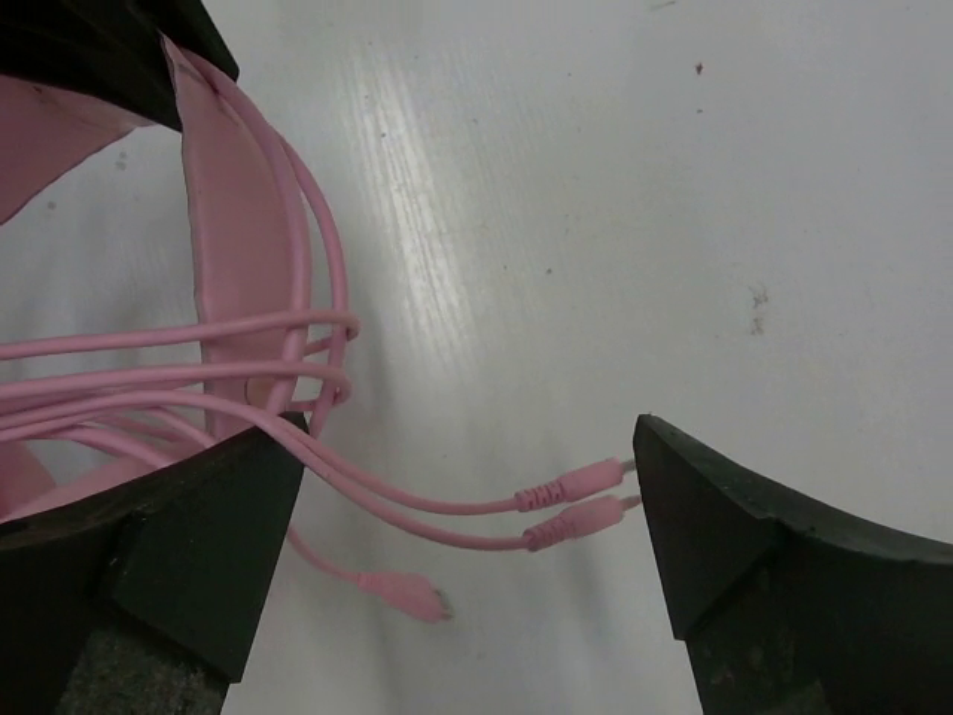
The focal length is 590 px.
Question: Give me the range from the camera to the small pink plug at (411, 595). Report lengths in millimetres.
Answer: 292 millimetres

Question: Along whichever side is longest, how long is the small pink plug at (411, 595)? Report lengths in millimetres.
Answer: 45 millimetres

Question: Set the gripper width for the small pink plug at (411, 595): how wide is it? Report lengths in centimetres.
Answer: 1.9 centimetres

